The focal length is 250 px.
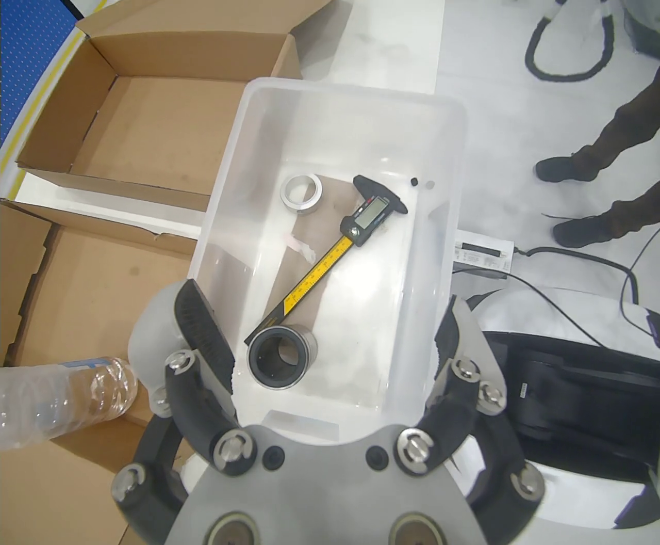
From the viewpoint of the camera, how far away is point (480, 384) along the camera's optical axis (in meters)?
0.082

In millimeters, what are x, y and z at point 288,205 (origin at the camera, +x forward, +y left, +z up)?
(283, 42, 90)

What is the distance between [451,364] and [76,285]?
42.4 centimetres

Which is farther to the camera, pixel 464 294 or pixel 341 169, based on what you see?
pixel 464 294

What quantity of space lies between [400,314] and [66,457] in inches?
13.86

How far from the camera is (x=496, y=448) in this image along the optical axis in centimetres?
6.9

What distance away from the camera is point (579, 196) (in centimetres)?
95.2

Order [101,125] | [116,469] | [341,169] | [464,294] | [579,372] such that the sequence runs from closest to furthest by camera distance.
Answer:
[116,469], [341,169], [101,125], [579,372], [464,294]

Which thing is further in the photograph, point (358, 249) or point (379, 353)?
point (358, 249)

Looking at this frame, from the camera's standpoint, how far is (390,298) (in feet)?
0.884

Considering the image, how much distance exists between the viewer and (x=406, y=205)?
0.939ft

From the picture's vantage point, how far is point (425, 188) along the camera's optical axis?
10.99 inches

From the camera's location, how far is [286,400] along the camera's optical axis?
257 millimetres

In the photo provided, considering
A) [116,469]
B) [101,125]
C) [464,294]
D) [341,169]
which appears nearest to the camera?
[116,469]

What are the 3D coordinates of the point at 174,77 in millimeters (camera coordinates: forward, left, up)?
(350, 228, 310)

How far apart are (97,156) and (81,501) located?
0.426 m

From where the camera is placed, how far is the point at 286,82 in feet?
0.699

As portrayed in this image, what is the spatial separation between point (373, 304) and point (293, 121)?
206 millimetres

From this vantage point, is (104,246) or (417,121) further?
(104,246)

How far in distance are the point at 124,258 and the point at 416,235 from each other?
1.174 feet

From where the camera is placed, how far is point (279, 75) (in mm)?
263

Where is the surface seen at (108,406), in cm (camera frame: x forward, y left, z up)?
(23.3, 21.7, -12.3)

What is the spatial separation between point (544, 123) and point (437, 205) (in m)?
1.389
